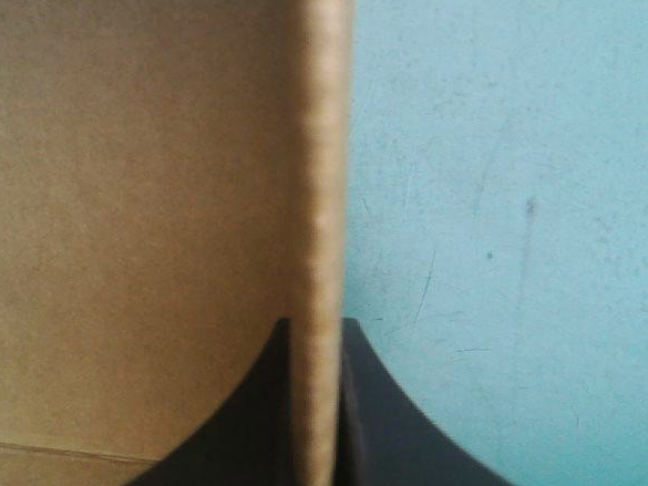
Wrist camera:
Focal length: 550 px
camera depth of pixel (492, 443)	317 mm
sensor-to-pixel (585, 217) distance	326 mm
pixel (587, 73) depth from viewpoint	330 mm
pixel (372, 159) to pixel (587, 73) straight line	139 mm
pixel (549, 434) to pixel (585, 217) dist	125 mm
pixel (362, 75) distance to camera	327 mm
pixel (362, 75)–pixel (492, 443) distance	224 mm
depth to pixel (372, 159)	325 mm
